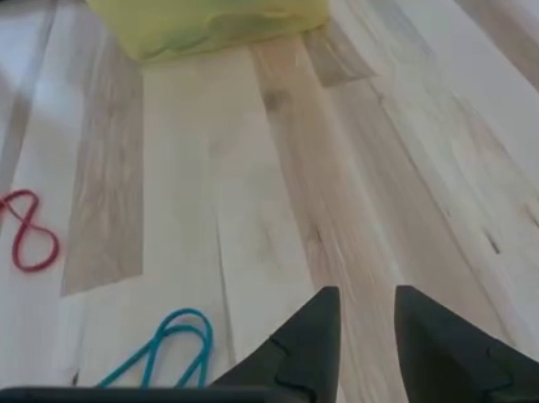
[request] How far should the hand move laterally to line up with the yellow translucent bin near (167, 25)? (Unit: inches) Return JSON. Count right as positive.
[reply] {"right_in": -5.3}
[request] Up or down in my own frame, to aim at the yellow translucent bin? Return JSON.
[reply] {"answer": "up"}
[request] how far in front of the tool tip is the yellow translucent bin, along the approach
(Unit: inches) Return JSON.
[reply] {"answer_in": 10.4}
